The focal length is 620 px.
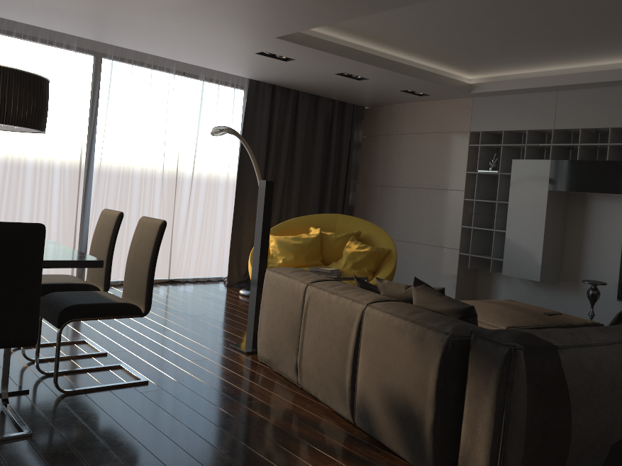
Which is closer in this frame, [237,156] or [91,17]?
[91,17]

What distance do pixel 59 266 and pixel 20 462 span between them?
94cm

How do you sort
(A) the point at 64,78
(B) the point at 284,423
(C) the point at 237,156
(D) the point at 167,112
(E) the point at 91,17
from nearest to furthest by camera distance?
(B) the point at 284,423
(E) the point at 91,17
(A) the point at 64,78
(D) the point at 167,112
(C) the point at 237,156

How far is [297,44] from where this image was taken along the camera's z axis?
5.48m

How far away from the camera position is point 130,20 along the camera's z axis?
211 inches

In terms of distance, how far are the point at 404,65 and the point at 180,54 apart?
7.52ft

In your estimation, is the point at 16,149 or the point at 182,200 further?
the point at 182,200

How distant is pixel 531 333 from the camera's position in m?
2.50

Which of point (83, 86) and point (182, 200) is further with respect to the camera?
point (182, 200)

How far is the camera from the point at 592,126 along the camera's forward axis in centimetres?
584

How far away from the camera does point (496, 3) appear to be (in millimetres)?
4322

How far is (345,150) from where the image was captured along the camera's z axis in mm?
8722

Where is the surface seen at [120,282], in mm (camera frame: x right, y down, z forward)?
(-2093, 542, 7308)

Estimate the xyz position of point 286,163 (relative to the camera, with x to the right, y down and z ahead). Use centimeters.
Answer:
(-31, -90, 814)

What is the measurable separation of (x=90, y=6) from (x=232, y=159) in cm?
321

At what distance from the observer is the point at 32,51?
255 inches

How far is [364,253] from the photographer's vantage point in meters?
6.32

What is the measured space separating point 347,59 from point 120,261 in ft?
11.2

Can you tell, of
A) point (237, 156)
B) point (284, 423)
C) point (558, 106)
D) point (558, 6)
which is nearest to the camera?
point (284, 423)

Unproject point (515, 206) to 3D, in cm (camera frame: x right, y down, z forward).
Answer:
(222, -29, 656)

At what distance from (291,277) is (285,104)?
14.6ft

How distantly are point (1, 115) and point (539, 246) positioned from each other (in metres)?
4.95

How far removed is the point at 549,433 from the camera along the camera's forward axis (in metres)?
2.40
